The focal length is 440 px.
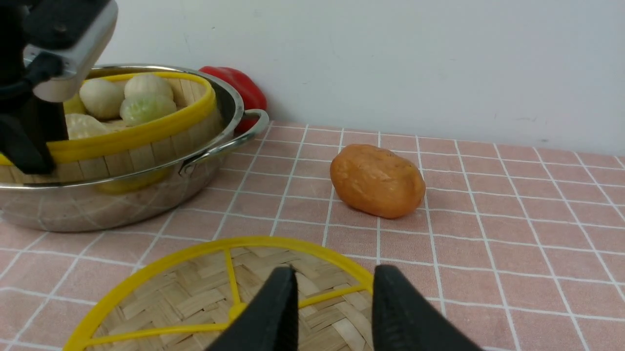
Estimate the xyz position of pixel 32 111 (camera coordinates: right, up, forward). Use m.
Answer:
(-0.185, 0.046, 0.284)

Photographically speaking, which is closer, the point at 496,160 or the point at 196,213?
the point at 196,213

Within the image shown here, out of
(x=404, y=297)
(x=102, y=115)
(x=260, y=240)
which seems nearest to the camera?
(x=404, y=297)

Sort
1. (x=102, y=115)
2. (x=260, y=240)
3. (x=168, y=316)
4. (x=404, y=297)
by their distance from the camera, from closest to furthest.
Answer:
(x=404, y=297), (x=168, y=316), (x=260, y=240), (x=102, y=115)

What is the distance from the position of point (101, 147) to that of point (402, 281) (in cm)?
30.0

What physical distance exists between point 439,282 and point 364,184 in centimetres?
10.3

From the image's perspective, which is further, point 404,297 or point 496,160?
point 496,160

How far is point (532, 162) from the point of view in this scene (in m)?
0.52

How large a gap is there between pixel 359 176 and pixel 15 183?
0.27 metres

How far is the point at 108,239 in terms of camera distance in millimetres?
373

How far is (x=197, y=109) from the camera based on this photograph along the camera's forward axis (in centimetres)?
39.3

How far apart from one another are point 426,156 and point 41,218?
1.284 feet

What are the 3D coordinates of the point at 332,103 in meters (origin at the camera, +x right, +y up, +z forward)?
(0.014, 0.105, 0.577)

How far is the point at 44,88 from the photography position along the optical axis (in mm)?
266

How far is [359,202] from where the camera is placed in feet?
1.31

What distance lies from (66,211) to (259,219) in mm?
153

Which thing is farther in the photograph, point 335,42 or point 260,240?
point 335,42

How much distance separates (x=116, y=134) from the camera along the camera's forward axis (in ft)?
1.12

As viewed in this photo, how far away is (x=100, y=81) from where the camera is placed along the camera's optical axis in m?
0.47

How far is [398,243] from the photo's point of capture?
1.247ft

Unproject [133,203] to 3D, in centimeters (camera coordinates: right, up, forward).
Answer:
(-15.4, -1.6, 36.4)

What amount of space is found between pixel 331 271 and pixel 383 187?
0.310ft

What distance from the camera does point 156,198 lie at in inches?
14.77
